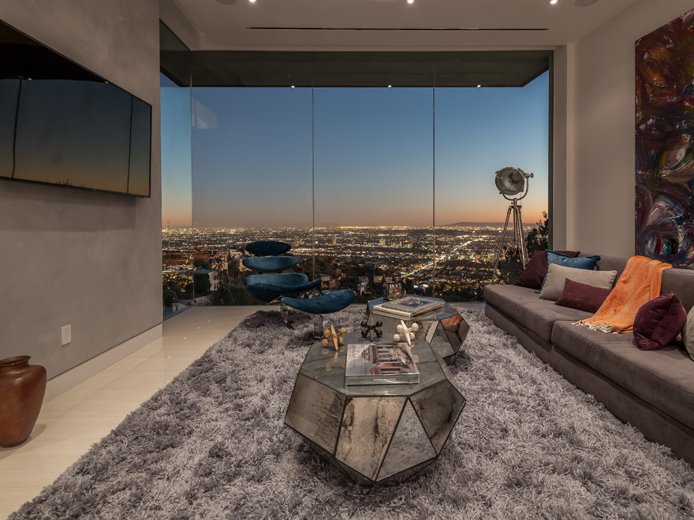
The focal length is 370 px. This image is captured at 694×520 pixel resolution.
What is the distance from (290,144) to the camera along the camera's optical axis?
16.3 feet

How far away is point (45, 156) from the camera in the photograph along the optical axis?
2.23 m

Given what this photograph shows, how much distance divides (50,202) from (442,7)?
147 inches

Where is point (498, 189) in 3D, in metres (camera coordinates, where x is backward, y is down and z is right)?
(-4.83, -0.93, 2.01)

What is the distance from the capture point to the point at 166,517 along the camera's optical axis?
129 centimetres

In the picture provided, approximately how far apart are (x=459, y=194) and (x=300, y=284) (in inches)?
94.7

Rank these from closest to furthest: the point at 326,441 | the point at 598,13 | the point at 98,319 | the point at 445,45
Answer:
the point at 326,441
the point at 98,319
the point at 598,13
the point at 445,45

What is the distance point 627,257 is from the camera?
350 centimetres

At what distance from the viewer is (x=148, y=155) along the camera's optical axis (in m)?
3.23

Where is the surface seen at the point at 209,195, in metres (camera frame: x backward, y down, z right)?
(-4.97, -0.85, -1.79)

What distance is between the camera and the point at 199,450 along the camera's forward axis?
167cm

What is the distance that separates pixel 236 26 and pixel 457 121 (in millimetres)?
2843

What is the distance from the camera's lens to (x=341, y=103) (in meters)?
4.91

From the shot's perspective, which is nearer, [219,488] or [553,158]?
[219,488]

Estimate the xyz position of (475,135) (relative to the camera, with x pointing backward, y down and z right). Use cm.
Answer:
(-482, -164, 170)

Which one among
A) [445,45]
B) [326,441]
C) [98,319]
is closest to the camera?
[326,441]

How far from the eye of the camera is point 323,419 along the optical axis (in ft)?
4.66

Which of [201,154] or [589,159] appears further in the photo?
[201,154]

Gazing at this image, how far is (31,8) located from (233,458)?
2709 millimetres

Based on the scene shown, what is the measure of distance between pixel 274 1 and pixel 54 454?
152 inches

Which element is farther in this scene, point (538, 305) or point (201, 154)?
point (201, 154)

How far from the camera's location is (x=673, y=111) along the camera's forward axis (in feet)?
9.59

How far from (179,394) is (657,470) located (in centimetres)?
237
